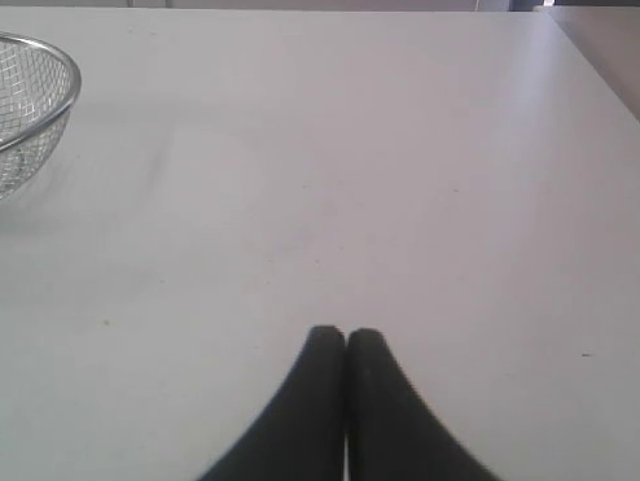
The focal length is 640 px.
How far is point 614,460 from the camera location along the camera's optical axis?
28.0cm

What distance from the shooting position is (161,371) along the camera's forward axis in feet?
1.046

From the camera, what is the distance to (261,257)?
0.383 m

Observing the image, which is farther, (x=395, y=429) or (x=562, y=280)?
(x=562, y=280)

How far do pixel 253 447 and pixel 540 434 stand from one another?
246 millimetres

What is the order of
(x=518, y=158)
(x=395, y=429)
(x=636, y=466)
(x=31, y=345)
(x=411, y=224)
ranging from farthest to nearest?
(x=518, y=158) > (x=411, y=224) > (x=31, y=345) > (x=636, y=466) > (x=395, y=429)

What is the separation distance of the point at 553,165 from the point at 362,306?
0.671 ft

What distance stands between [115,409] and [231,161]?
21.4 centimetres

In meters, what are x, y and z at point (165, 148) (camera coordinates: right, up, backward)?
(-0.115, 0.069, -0.479)

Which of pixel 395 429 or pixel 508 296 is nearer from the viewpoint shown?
pixel 395 429

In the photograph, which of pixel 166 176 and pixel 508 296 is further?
pixel 166 176

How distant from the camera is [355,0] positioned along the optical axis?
3.006 feet

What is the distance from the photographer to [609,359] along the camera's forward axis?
32.2 cm

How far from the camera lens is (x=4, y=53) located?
0.476 meters

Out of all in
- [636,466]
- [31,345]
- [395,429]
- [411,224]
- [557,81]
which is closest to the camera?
[395,429]

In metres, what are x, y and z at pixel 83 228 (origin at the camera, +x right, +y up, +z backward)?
(-0.147, 0.008, -0.407)

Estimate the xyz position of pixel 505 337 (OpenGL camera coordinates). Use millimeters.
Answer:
(97, -50, -333)

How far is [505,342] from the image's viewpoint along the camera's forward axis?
1.083 ft

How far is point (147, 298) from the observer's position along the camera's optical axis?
0.358 metres

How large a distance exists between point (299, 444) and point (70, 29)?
2.229 ft

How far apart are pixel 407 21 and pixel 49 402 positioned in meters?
0.536

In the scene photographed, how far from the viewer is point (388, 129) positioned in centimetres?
50.1

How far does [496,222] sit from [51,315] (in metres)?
0.267
